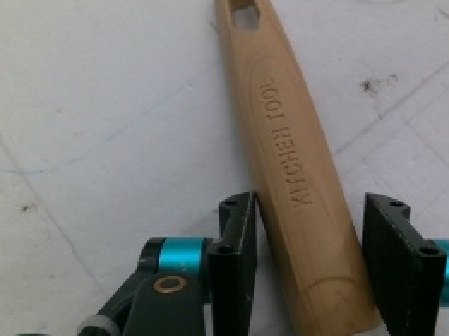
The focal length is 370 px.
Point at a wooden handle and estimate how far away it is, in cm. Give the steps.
Location: (305, 213)
Endpoints: (252, 177), (330, 155)
Apparent span = sqrt((330 - 252)^2 + (177 - 155)^2) = 81 px
Actual span: about 2.2 cm
Distance from the camera = focal length * actual span / apparent span = 370 * 2.2 / 81 = 10.0 cm
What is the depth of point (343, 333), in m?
0.09
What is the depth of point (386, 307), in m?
0.08
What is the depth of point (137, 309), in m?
0.06
